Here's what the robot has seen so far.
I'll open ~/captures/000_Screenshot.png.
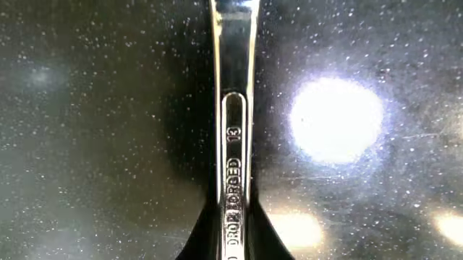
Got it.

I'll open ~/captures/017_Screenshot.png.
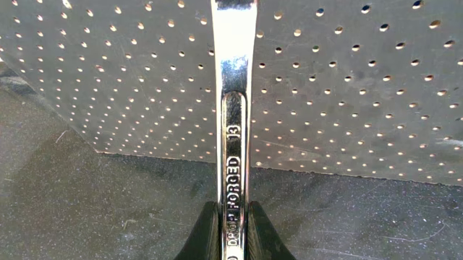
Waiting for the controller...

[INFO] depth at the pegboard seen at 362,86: 182 millimetres
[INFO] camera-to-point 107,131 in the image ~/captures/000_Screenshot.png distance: 92 millimetres
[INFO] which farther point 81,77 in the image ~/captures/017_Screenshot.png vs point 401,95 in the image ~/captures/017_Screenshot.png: point 81,77 in the image ~/captures/017_Screenshot.png
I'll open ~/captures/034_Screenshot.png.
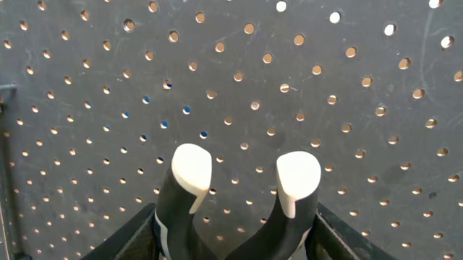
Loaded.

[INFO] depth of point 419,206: 139 millimetres
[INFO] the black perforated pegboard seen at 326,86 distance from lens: 126 millimetres
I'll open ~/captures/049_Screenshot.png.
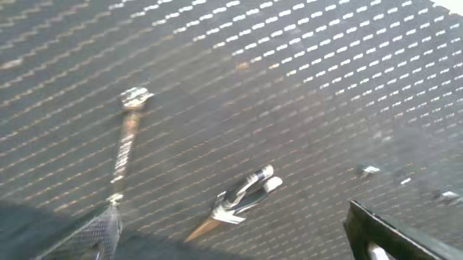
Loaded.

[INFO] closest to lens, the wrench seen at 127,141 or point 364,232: point 364,232
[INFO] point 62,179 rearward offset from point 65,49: 69 millimetres
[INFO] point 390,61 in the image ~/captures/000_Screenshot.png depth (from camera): 85 millimetres
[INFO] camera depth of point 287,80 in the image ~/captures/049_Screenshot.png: 304 millimetres
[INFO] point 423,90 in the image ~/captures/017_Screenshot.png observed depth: 172 millimetres
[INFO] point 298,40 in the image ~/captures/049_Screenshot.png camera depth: 285 millimetres
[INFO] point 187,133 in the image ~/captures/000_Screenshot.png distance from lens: 93 millimetres
